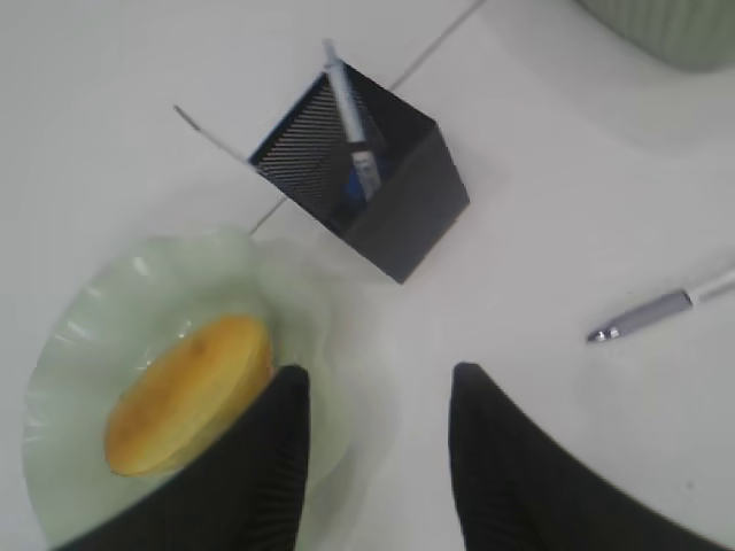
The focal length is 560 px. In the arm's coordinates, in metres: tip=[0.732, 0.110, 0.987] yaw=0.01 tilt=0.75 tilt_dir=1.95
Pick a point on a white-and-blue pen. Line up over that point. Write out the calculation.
White-and-blue pen: at (350, 138)
Spot straight below the gripper: (496, 429)
Gap right in the picture ≈ -0.057 m
Gap up in the picture ≈ 0.147 m
Picture right, in the arm's axes = (cos(yaw), sin(yaw)) = (cos(0.01), sin(0.01)) = (1.000, 0.010)
Picture up, in the arm's axes = (-sin(yaw), cos(yaw)) = (-0.010, 1.000)
Move = gap right * picture right + gap up * picture up = -0.057 * (1.000, 0.010) + 0.147 * (-0.010, 1.000) = (-0.058, 0.146) m
New position = tip + move = (0.732, 0.110) + (-0.058, 0.146) = (0.674, 0.256) m
Length of the move = sqrt((-0.058)^2 + 0.146^2) = 0.157 m
Already lined up (within 0.02 m)? 0.157 >= 0.02, so no
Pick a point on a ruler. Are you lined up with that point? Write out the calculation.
Ruler: at (214, 134)
Spot straight below the gripper: (496, 429)
Gap right in the picture ≈ -0.198 m
Gap up in the picture ≈ 0.218 m
Picture right, in the arm's axes = (cos(yaw), sin(yaw)) = (cos(0.01), sin(0.01)) = (1.000, 0.010)
Picture up, in the arm's axes = (-sin(yaw), cos(yaw)) = (-0.010, 1.000)
Move = gap right * picture right + gap up * picture up = -0.198 * (1.000, 0.010) + 0.218 * (-0.010, 1.000) = (-0.200, 0.216) m
New position = tip + move = (0.732, 0.110) + (-0.200, 0.216) = (0.532, 0.326) m
Length of the move = sqrt((-0.200)^2 + 0.216^2) = 0.294 m
Lined up (within 0.02 m)? 0.294 >= 0.02, so no
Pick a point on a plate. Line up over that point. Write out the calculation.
Plate: at (69, 379)
Spot straight below the gripper: (496, 429)
Gap right in the picture ≈ -0.261 m
Gap up in the picture ≈ 0.031 m
Picture right, in the arm's axes = (cos(yaw), sin(yaw)) = (cos(0.01), sin(0.01)) = (1.000, 0.010)
Picture up, in the arm's axes = (-sin(yaw), cos(yaw)) = (-0.010, 1.000)
Move = gap right * picture right + gap up * picture up = -0.261 * (1.000, 0.010) + 0.031 * (-0.010, 1.000) = (-0.261, 0.028) m
New position = tip + move = (0.732, 0.110) + (-0.261, 0.028) = (0.471, 0.138) m
Length of the move = sqrt((-0.261)^2 + 0.028^2) = 0.262 m
Already lined up (within 0.02 m)? 0.262 >= 0.02, so no
